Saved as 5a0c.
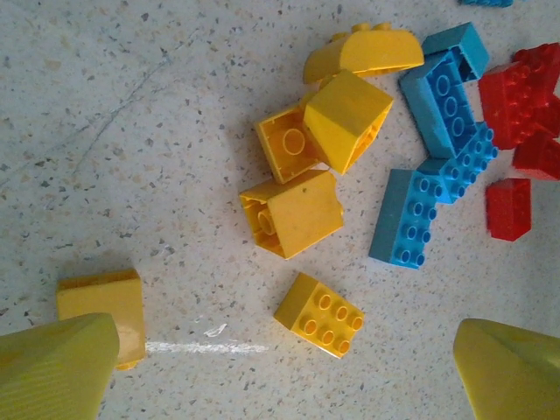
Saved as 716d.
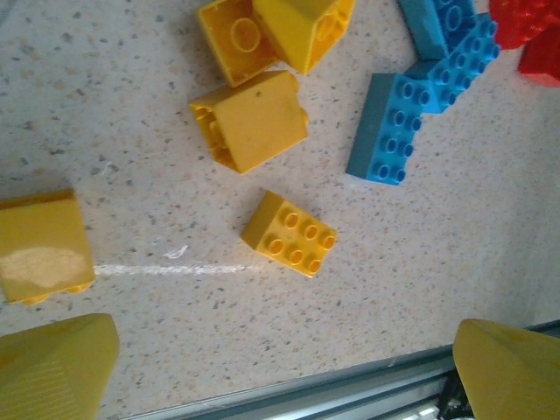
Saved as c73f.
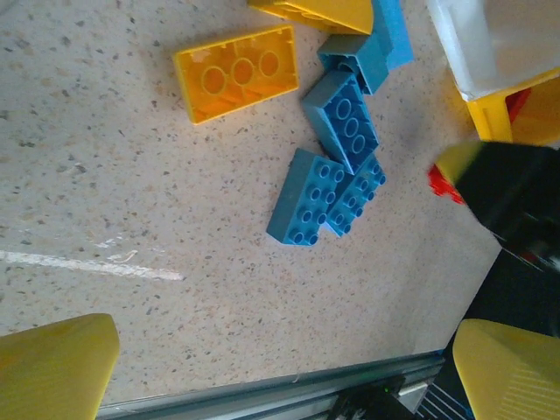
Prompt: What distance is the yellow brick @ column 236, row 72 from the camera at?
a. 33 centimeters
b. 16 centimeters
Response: b

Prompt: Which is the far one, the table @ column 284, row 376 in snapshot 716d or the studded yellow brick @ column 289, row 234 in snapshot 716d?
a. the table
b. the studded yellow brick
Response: a

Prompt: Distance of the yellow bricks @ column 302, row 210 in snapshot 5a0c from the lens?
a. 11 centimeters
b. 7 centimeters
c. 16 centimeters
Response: c

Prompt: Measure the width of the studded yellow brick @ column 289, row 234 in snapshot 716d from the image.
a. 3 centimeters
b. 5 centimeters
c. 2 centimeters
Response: a

